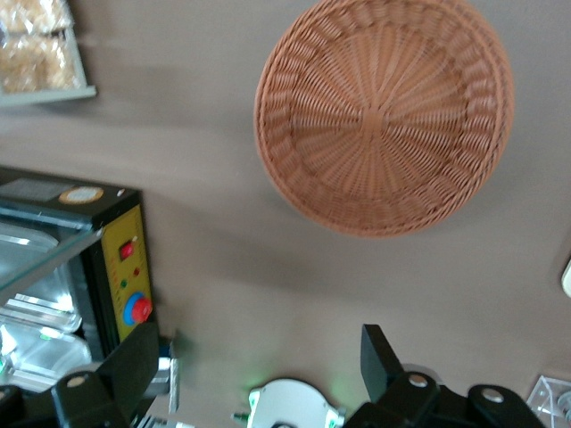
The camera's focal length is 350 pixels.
- Which one is deeper in the image, the spot at 136,91 or the spot at 299,32? Answer in JSON.
- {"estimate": "spot at 136,91"}
- Camera distance of the spot at 61,308? [cm] Answer in JSON.
- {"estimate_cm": 60.3}
- Say the depth of the spot at 192,310. [cm] Answer in JSON.
- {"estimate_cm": 68.0}
- Which of the two, the spot at 470,279 or the spot at 492,69, is further from the camera? Answer in JSON.
- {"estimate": "spot at 470,279"}
- The spot at 360,292 is how far from the camera? [cm] Answer in JSON.
- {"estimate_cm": 57.3}
- Q: distance between the spot at 470,279 and the spot at 299,32? [cm] Answer in JSON.
- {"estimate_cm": 42.0}
